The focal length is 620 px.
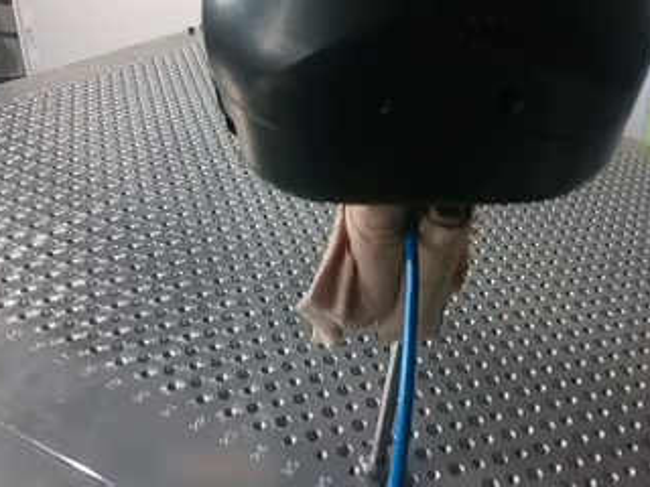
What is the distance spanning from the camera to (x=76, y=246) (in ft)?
1.599

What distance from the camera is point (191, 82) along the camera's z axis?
812mm

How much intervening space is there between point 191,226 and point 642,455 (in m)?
0.373

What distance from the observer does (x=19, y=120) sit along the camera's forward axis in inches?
26.13

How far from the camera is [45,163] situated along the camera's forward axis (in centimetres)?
59.3

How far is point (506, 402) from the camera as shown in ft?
1.255

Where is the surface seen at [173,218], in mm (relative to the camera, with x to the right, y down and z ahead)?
(-128, -21, 534)

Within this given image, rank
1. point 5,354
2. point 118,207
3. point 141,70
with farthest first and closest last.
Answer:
1. point 141,70
2. point 118,207
3. point 5,354

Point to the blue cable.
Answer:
(407,325)

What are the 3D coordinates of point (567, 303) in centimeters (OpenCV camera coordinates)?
(19.1, 4.7, 47.5)

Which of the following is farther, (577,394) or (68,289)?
(68,289)

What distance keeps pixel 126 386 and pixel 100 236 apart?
16.9cm

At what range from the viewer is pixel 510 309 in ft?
1.523

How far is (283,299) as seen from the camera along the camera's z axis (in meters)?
0.458

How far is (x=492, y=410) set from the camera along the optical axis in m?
0.375

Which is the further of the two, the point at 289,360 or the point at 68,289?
the point at 68,289

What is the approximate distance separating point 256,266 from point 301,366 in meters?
0.114
